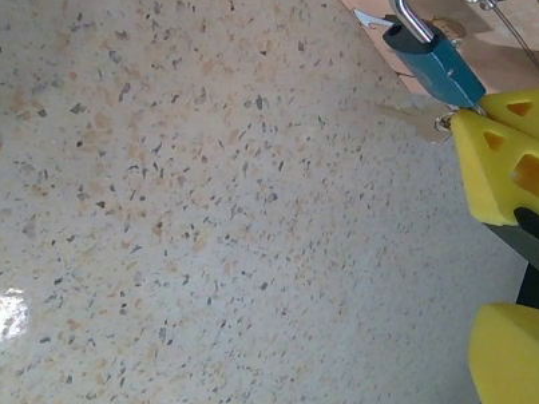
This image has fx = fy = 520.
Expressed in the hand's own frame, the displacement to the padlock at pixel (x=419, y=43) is 5.8 centimetres to the right, 2.9 centimetres up and 7.6 centimetres forward.
